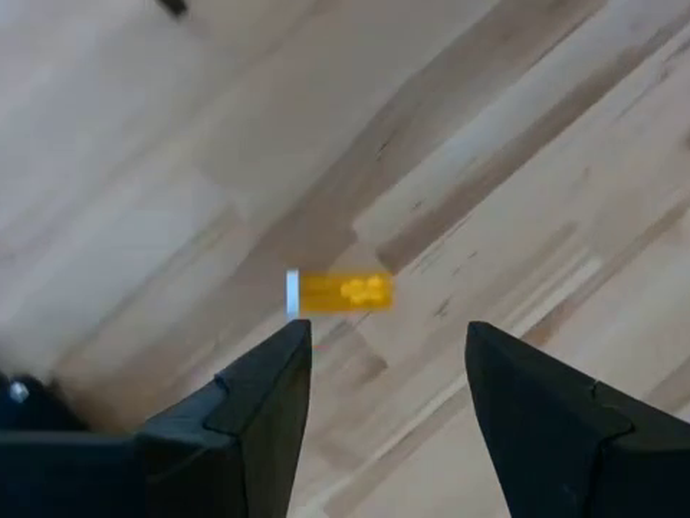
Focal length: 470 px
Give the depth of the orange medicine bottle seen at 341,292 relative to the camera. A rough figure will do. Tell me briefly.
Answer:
29 cm.
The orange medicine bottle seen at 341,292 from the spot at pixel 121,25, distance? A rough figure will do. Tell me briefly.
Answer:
Estimated: 20 cm.
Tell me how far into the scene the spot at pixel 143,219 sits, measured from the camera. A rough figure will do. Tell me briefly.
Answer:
Roughly 28 cm.
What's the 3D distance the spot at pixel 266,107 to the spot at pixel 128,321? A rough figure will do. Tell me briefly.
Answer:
Best guess: 16 cm.
